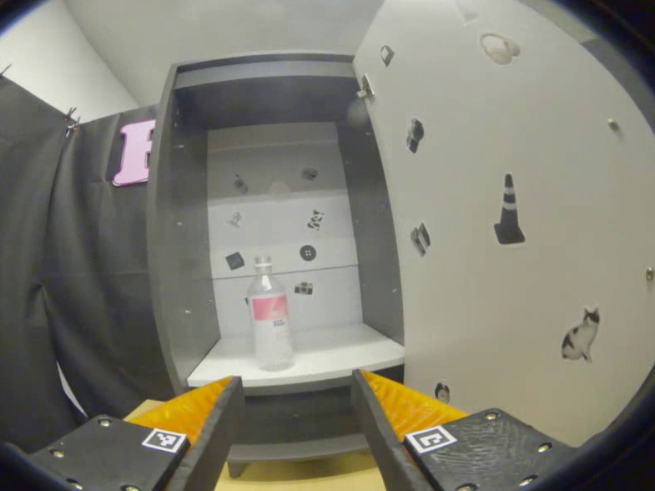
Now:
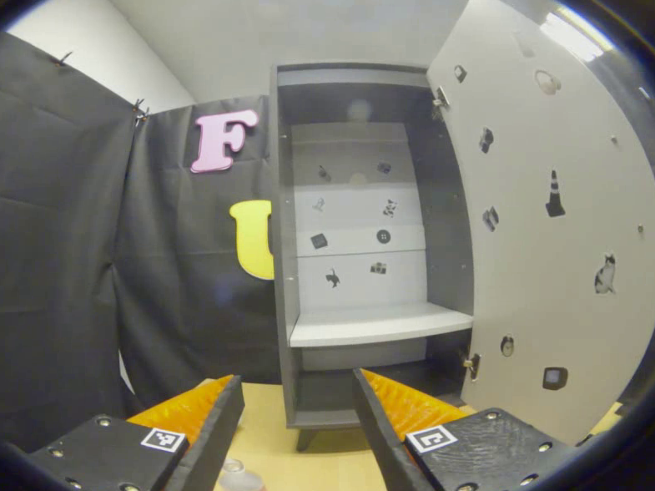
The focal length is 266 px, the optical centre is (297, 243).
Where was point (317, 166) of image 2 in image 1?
[233, 175]
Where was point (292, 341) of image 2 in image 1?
[194, 376]
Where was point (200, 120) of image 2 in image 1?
[125, 129]
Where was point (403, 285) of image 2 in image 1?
[333, 306]
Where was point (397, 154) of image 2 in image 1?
[325, 157]
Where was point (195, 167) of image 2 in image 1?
[117, 180]
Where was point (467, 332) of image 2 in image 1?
[399, 370]
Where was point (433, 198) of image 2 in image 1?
[363, 207]
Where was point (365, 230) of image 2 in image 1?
[286, 247]
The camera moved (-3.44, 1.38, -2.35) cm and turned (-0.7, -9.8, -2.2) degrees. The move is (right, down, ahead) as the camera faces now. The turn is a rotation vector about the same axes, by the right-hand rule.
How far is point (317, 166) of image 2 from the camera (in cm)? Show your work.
Same point in image 1: (233, 175)
Lens distortion: too large to triangulate
Estimated depth ≈ 25.1 cm
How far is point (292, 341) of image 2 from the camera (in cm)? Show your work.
Same point in image 1: (194, 376)
Lens distortion: too large to triangulate
Estimated depth ≈ 14.2 cm
